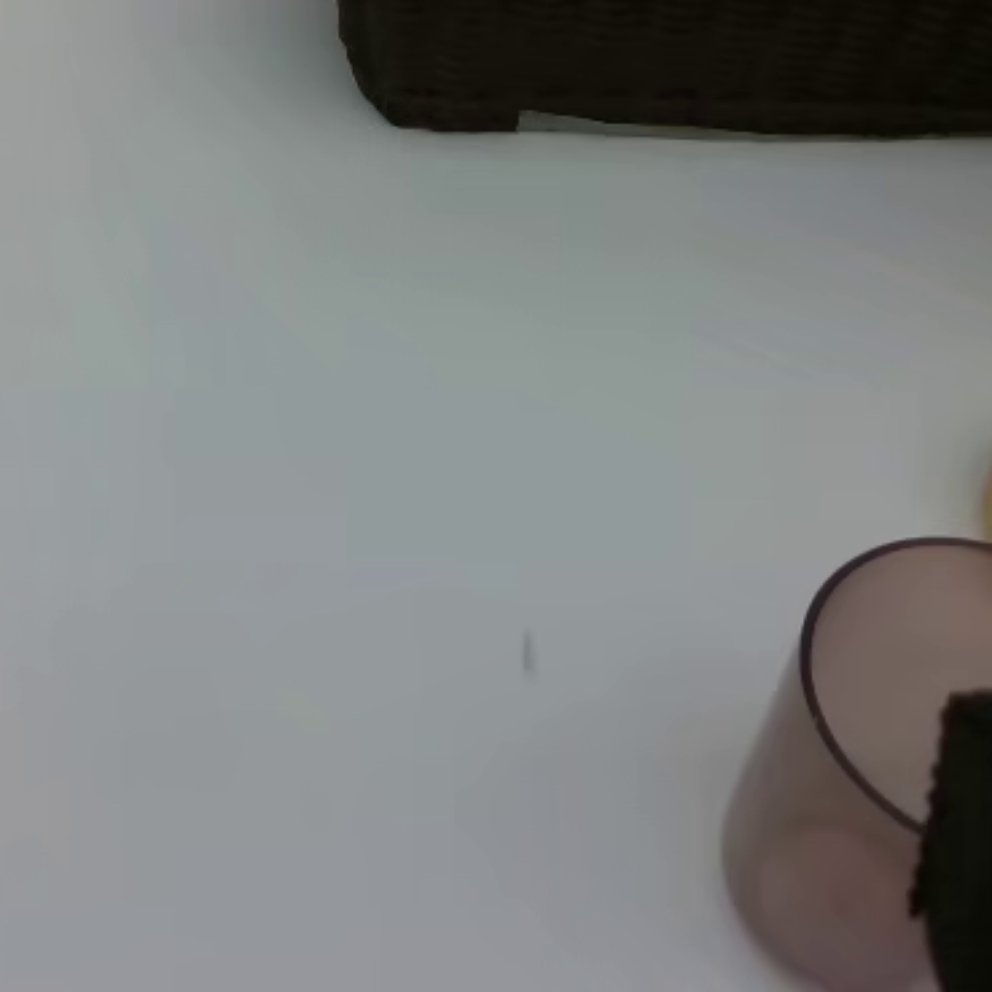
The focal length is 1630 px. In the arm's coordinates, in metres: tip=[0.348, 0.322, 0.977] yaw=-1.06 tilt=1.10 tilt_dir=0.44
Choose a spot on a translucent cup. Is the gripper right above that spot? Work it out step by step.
Translucent cup: pixel (918, 622)
Where the gripper would land: below the picture
Error right in the picture: about 0.134 m
Error up in the picture: about 0.117 m
Picture right, in the arm's axes = (cos(yaw), sin(yaw)) = (cos(-1.06), sin(-1.06)) = (0.489, -0.872)
Picture up, in the arm's axes = (-sin(yaw), cos(yaw)) = (0.872, 0.489)
Move = error right * picture right + error up * picture up = 0.134 * (0.489, -0.872) + 0.117 * (0.872, 0.489) = (0.168, -0.060) m
New position = tip + move = (0.348, 0.322) + (0.168, -0.060) = (0.516, 0.262) m
Length of the move = sqrt(0.168^2 + (-0.060)^2) = 0.178 m
Lined up (within 0.02 m)? 0.178 >= 0.02, so no
